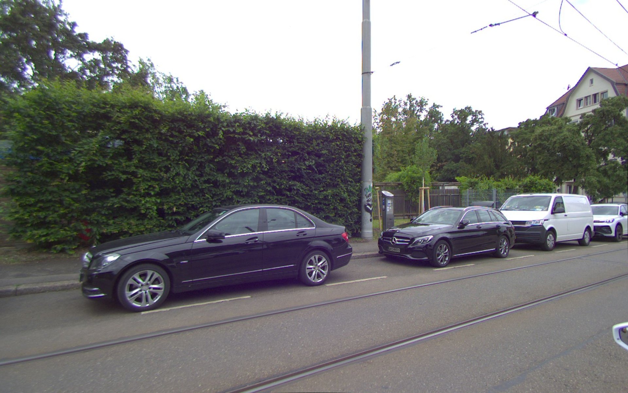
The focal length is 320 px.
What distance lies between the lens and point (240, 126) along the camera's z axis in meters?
9.06

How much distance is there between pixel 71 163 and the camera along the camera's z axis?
699 cm

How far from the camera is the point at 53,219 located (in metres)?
6.96

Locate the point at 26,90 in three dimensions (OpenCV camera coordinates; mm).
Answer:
(-6472, -2322, 7183)

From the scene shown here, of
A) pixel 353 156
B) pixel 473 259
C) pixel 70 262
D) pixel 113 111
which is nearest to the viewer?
pixel 70 262

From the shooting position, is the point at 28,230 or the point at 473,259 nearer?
the point at 28,230

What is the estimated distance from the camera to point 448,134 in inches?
1972

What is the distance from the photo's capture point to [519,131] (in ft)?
138

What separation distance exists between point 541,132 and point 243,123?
24913 millimetres

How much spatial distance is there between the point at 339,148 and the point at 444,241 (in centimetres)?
501

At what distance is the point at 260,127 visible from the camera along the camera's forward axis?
973 cm

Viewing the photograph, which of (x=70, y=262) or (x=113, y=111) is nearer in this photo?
(x=70, y=262)

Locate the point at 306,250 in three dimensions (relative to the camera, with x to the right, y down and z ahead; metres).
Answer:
(-0.18, 0.88, 5.75)

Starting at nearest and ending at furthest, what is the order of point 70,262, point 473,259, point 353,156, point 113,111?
point 70,262, point 113,111, point 473,259, point 353,156

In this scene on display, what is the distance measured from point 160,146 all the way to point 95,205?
1.94m

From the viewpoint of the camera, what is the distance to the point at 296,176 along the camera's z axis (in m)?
10.6

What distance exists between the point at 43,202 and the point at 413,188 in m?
19.3

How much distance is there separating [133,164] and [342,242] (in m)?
5.47

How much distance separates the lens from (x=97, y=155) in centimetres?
772

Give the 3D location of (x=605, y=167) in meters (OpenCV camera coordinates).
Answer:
(20.40, -2.13, 22.68)

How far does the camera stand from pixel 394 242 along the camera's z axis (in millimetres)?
7981

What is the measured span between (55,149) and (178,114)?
2.69 m

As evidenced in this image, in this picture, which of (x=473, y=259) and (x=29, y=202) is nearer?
(x=29, y=202)
